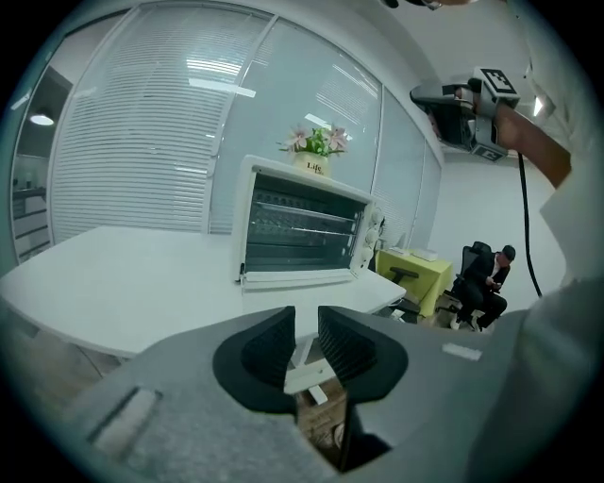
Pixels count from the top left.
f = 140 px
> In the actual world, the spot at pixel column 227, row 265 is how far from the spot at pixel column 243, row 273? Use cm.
About 12.6 centimeters.
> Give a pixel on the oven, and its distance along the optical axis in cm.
column 305, row 226, 37.1 centimeters
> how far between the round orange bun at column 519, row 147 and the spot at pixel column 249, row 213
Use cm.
Round orange bun not found.
